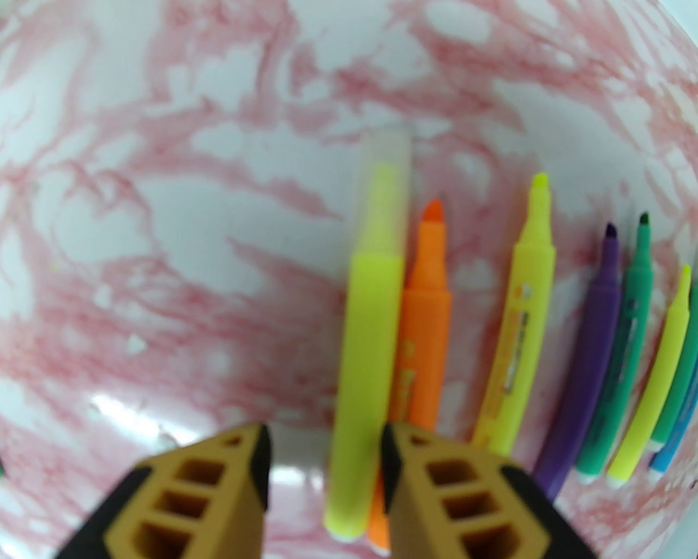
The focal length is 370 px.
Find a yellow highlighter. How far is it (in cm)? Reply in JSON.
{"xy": [377, 271], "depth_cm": 9.8}
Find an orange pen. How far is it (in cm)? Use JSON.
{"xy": [425, 317], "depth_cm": 9.9}
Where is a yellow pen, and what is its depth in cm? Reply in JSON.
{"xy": [522, 328], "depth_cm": 9.9}
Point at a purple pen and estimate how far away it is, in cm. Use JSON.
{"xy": [597, 328], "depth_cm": 10.4}
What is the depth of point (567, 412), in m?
0.10
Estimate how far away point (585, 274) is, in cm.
11.5
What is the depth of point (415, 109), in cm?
11.0
